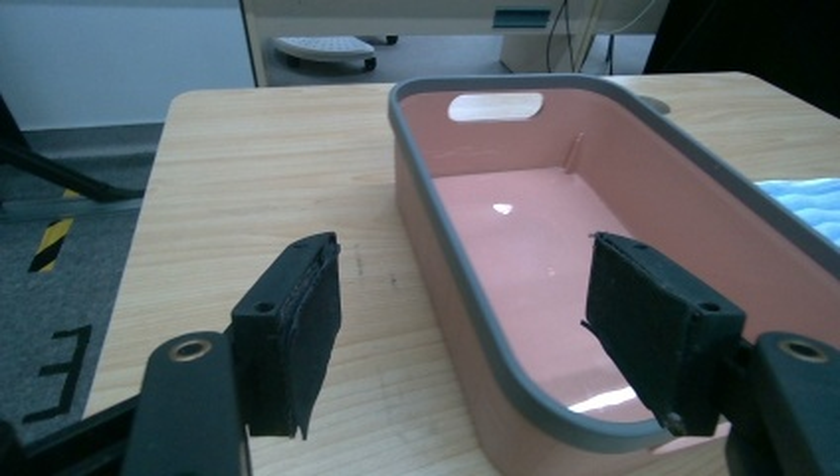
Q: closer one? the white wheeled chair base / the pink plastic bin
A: the pink plastic bin
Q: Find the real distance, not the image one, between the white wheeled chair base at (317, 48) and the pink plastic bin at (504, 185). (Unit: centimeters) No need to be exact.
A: 166 cm
